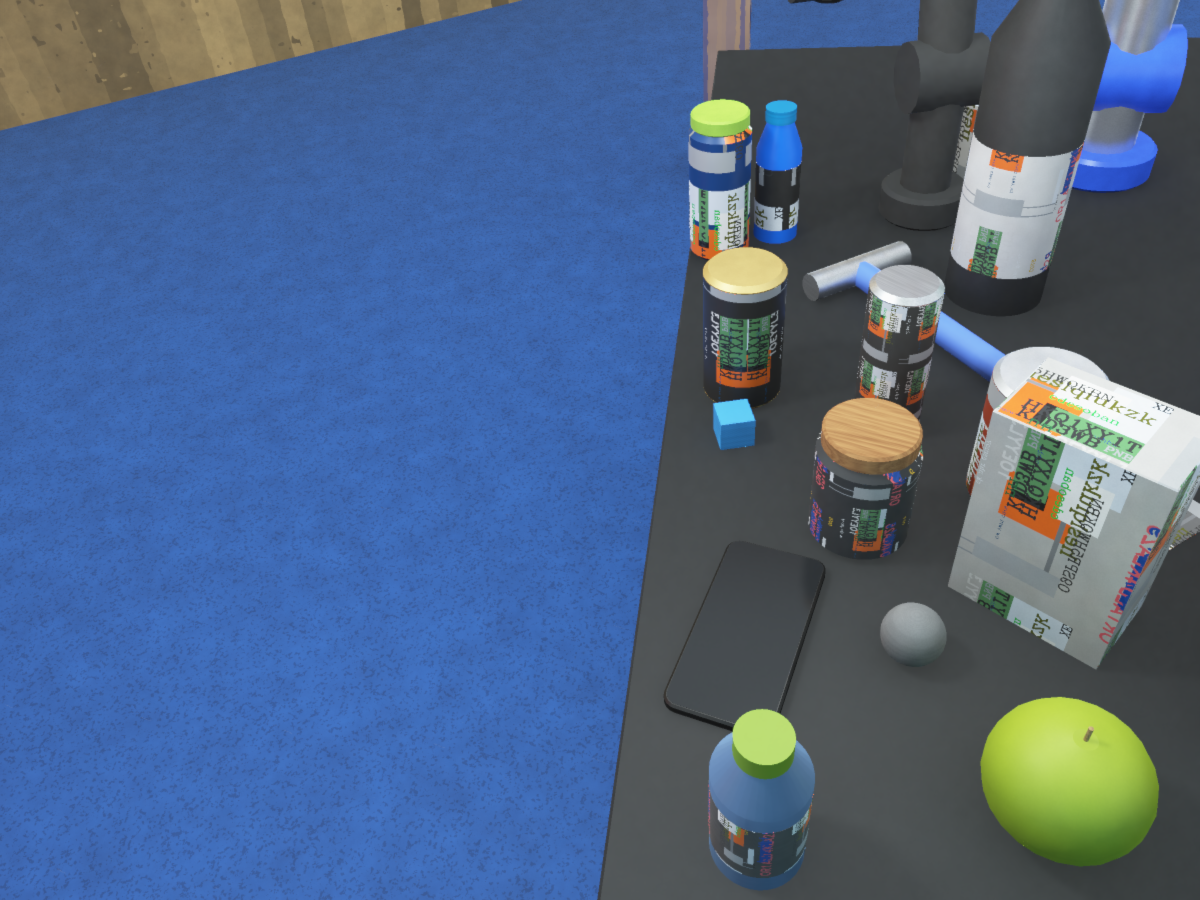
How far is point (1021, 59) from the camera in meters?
0.73

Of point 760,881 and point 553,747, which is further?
point 553,747

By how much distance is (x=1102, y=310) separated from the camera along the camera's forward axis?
870 mm

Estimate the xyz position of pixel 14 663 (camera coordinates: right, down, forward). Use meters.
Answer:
(-0.916, 0.334, 1.484)

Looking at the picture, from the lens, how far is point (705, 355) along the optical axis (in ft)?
2.60

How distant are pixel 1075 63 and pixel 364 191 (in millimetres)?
2198

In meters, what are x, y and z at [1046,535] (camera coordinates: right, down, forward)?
(0.265, 0.051, 0.563)

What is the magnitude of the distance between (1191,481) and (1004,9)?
3.37 m

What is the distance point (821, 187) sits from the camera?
1086 mm

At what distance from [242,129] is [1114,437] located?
3053mm

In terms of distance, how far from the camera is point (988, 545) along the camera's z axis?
601 mm

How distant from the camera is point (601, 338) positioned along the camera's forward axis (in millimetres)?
2016

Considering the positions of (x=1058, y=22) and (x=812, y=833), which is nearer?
(x=812, y=833)

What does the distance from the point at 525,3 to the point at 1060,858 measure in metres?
3.87

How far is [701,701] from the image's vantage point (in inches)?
23.09

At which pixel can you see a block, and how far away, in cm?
(734,424), 75.1 cm

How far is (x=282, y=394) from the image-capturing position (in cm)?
195.5

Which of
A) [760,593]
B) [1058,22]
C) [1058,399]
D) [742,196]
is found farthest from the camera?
[742,196]
